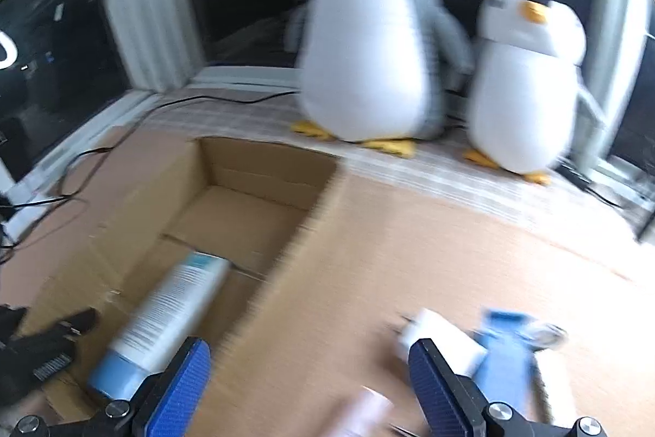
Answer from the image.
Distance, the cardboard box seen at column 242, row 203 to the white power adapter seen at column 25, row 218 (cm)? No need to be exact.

Close to 33 centimeters.

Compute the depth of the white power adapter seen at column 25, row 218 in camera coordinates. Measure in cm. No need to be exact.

That's 35 centimeters.

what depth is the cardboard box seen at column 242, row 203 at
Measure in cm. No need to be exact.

Roughly 32 centimeters.

